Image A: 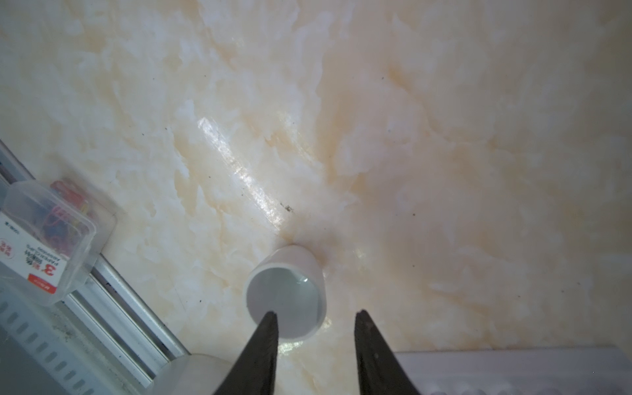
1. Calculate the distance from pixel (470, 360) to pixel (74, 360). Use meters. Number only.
0.316
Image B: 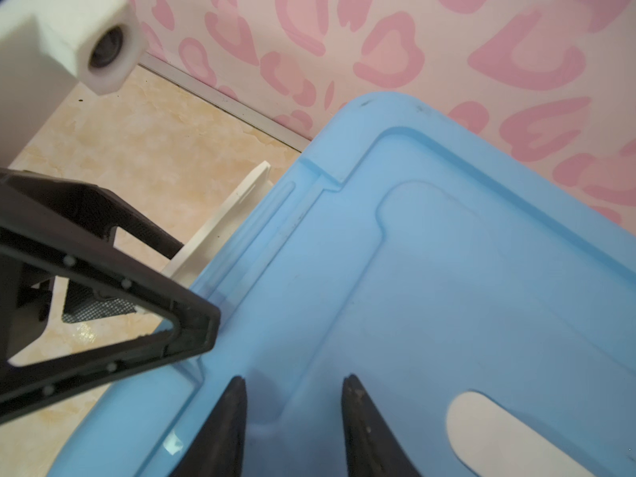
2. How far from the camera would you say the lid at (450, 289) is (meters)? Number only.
0.123
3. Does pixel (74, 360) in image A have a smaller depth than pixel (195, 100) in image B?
Yes.
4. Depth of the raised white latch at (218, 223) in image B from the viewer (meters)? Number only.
0.139
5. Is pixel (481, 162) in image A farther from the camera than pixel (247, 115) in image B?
No.
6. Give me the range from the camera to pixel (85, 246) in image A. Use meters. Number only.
0.146
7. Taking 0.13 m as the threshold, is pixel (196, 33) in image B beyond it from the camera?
Yes.
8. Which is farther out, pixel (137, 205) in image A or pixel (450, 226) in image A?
pixel (137, 205) in image A
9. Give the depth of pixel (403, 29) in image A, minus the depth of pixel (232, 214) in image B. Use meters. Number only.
-0.031
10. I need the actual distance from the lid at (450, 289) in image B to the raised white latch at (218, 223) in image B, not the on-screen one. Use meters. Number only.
0.116
